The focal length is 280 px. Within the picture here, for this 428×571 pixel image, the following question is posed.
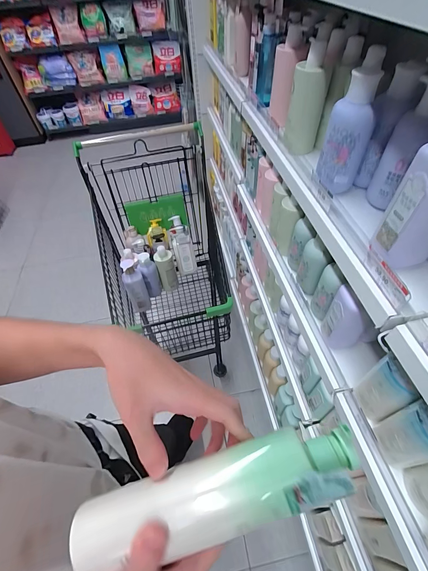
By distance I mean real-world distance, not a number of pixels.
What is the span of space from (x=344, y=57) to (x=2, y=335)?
792 mm

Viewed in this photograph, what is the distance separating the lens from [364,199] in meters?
0.598

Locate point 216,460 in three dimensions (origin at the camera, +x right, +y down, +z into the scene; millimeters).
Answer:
(2, 149, 236)

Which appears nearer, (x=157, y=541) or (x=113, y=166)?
(x=157, y=541)

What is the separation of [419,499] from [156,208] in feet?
3.921

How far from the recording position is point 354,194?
23.68 inches

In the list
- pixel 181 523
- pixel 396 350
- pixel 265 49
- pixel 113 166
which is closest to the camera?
pixel 181 523

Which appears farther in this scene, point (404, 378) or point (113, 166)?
point (113, 166)

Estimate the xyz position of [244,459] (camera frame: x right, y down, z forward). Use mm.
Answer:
(25, 143, 228)

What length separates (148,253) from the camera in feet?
3.991

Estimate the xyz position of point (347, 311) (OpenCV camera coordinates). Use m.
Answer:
(0.280, 0.054, 0.585)

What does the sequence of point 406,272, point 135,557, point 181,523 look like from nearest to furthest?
point 135,557, point 181,523, point 406,272

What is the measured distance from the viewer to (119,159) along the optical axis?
108.3cm

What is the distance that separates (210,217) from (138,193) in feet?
1.163

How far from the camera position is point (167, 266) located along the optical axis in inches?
49.51

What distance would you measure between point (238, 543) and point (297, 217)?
1183 mm

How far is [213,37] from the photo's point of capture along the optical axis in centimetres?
133.2

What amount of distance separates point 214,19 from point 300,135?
98.8 centimetres

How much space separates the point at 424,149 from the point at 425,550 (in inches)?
24.33

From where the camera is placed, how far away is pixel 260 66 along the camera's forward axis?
82.6cm

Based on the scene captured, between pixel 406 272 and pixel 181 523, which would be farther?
pixel 406 272

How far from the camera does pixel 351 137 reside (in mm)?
487

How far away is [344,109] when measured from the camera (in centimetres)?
47.1
